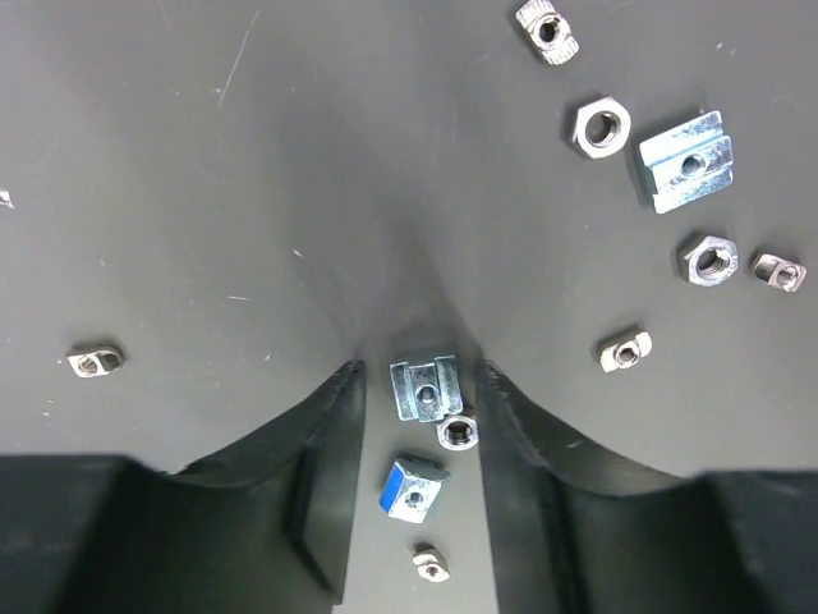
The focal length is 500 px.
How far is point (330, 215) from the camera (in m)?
0.132
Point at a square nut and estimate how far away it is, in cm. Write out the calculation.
Location: (416, 479)
Endpoints: (394, 517), (425, 461)
Size in the image = sqrt((425 - 394)**2 + (517 - 461)**2) = 64 px
Physical size ~ 2.1 cm
Distance = focal length * physical size / size in the image = 500 * 2.1 / 64 = 16.4 cm
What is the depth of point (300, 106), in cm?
12.1
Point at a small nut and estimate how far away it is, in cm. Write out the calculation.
Location: (708, 259)
Endpoints: (679, 260), (738, 260)
Size in the image = 738 - 679 = 59 px
Physical size ~ 1.6 cm
Distance = focal length * physical size / size in the image = 500 * 1.6 / 59 = 13.6 cm
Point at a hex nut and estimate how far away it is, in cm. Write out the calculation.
Location: (615, 114)
Endpoints: (571, 141), (631, 117)
Size in the image = sqrt((631 - 571)**2 + (141 - 117)**2) = 65 px
Physical size ~ 1.5 cm
Distance = focal length * physical size / size in the image = 500 * 1.5 / 65 = 11.5 cm
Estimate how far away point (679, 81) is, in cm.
11.9
